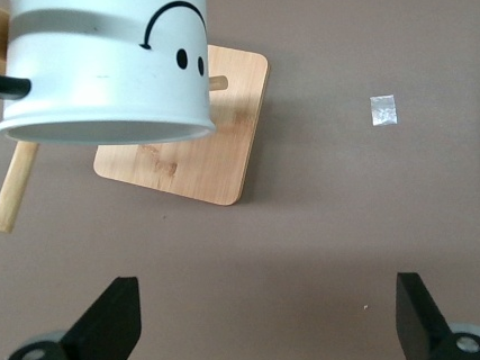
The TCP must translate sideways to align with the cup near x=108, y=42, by 6.6 cm left.
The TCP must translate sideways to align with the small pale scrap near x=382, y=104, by 9.6 cm right.
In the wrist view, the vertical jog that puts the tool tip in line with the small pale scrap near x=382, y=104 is 5.3 cm up.
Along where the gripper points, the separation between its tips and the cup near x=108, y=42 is 1.9 cm.
